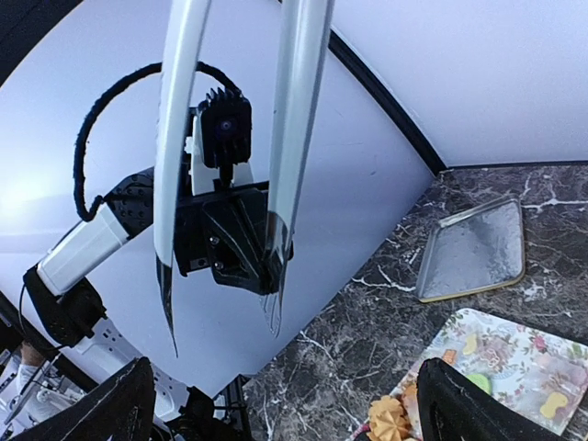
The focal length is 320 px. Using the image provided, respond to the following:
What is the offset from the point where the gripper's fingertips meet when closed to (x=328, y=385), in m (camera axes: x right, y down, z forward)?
(0.070, 0.217, 0.371)

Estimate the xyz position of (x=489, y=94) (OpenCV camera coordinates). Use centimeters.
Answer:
(36.4, -22.7, 45.0)

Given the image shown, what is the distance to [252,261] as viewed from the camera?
0.611 feet

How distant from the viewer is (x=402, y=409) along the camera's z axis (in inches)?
12.33

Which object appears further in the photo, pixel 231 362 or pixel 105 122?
pixel 231 362

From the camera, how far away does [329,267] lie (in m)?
0.72

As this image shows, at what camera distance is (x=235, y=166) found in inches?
9.34

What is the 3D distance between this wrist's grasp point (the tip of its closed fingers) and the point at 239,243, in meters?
0.11

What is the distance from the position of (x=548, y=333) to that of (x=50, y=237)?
871mm

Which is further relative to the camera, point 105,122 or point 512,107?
point 105,122

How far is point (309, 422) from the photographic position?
0.42 metres

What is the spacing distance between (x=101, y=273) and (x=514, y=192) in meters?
0.83

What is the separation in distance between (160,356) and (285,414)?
0.34 m

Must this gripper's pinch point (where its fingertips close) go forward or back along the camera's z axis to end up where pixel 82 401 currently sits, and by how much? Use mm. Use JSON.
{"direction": "back", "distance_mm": 32}

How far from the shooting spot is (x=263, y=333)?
0.70m

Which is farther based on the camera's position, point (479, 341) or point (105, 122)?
point (105, 122)

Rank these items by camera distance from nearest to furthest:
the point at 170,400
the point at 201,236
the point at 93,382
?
the point at 201,236 < the point at 170,400 < the point at 93,382

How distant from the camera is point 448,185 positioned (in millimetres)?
635

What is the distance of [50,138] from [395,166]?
818 millimetres

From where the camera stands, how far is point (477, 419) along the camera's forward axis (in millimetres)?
58

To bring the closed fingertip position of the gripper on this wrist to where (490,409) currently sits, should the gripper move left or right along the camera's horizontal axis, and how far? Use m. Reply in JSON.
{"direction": "right", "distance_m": 0.051}

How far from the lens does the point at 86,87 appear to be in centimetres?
55.7

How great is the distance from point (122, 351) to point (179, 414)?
0.449 feet

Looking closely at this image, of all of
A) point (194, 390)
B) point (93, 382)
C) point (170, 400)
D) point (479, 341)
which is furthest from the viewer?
point (93, 382)

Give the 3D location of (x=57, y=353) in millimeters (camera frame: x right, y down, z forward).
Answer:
(-552, 319, 576)

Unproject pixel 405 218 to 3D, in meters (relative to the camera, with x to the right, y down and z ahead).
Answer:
(0.274, -0.007, 0.684)

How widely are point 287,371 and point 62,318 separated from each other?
0.42 m
